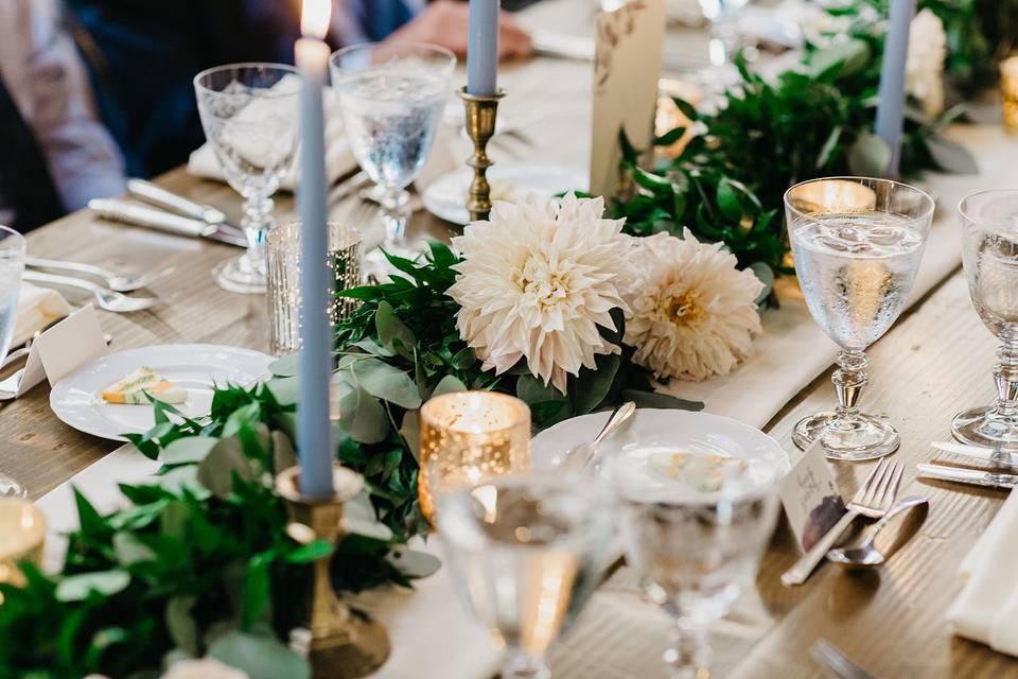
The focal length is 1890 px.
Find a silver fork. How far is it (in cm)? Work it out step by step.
Pixel: (100, 274)
Edges: (24, 261), (171, 273)
Apparent span = sqrt((171 - 24)**2 + (273 - 261)**2) = 147 px
Real span ~ 11.3 cm
Depth = focal length * real span / apparent span = 1890 * 11.3 / 147 = 145.3 cm
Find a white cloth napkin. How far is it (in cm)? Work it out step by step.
Pixel: (290, 181)
Edges: (188, 171), (347, 141)
Apparent span = sqrt((347 - 188)**2 + (171 - 141)**2) = 162 px
Real span ~ 14.2 cm
Depth = focal length * real span / apparent span = 1890 * 14.2 / 162 = 165.7 cm
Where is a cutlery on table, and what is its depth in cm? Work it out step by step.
Pixel: (162, 220)
Edges: (88, 203), (245, 241)
Apparent span = sqrt((245 - 88)**2 + (241 - 203)**2) = 162 px
Real span ~ 13.3 cm
Depth = focal length * real span / apparent span = 1890 * 13.3 / 162 = 155.2 cm
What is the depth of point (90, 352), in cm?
132.2
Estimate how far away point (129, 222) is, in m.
1.563
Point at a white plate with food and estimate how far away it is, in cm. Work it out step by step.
Pixel: (673, 449)
Edges: (536, 436), (788, 459)
Apparent span = sqrt((788 - 536)**2 + (459 - 436)**2) = 253 px
Real span ~ 15.9 cm
Depth = focal length * real span / apparent span = 1890 * 15.9 / 253 = 118.8 cm
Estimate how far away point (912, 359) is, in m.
1.355
